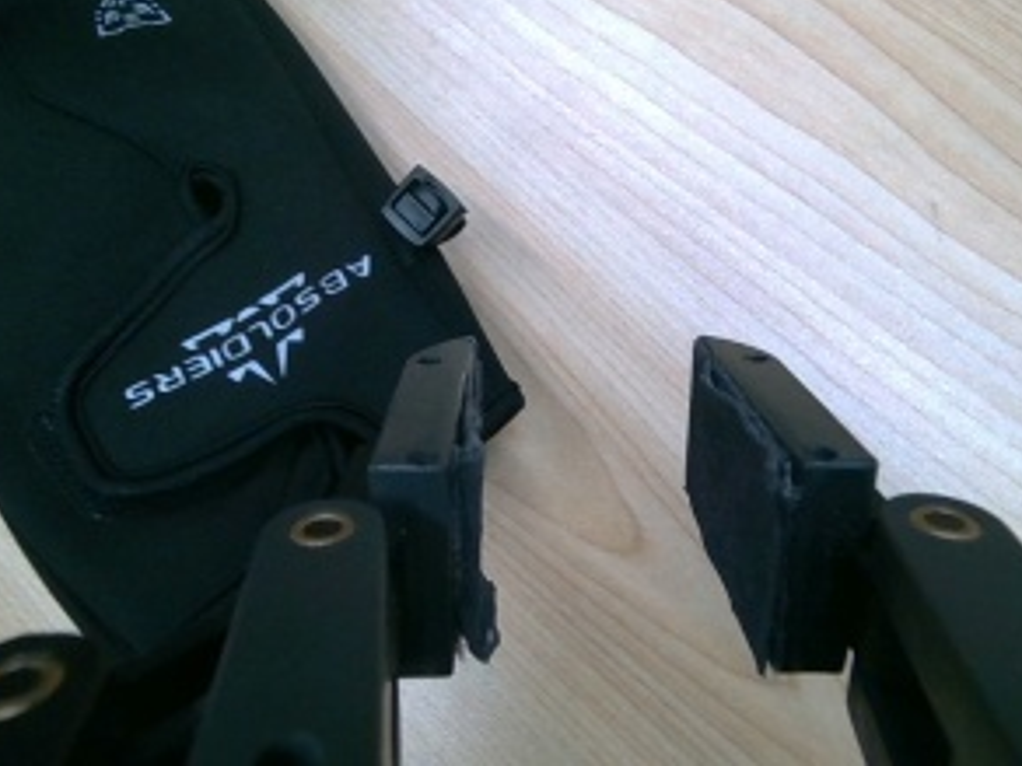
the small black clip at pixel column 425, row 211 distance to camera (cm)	15.2
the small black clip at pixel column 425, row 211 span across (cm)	1.5
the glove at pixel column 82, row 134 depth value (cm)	16.2
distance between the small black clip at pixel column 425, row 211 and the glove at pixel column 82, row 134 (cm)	7.8
